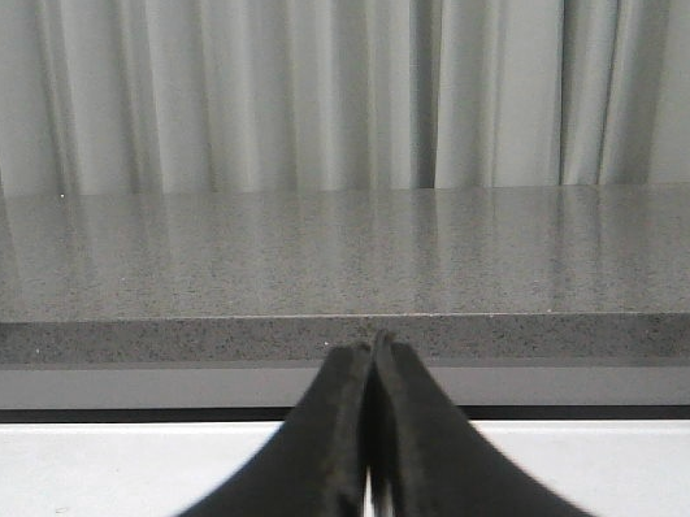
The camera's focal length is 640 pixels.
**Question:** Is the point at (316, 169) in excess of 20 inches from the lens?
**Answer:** yes

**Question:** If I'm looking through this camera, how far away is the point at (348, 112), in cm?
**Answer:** Roughly 109.8 centimeters.

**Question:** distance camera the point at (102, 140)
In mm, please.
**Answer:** Roughly 1147 millimeters from the viewpoint.

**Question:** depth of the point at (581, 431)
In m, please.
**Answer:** I'd say 0.517 meters.

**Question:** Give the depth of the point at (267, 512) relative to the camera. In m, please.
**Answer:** About 0.070 meters from the camera.

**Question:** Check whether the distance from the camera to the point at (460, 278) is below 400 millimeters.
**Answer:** no

